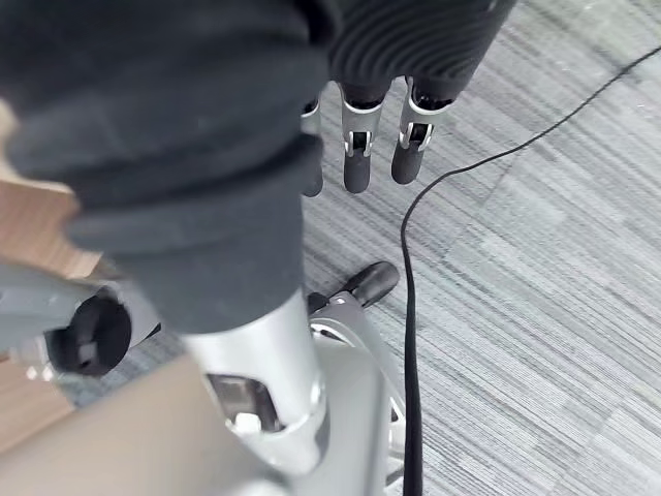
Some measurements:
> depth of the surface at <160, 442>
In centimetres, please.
11.2 centimetres
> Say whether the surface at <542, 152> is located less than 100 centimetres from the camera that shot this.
yes
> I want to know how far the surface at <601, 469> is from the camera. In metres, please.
0.637 metres
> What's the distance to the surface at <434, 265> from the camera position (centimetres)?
63.4 centimetres
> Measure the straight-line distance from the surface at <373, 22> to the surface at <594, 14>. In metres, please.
0.854 metres
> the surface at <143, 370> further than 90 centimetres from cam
no
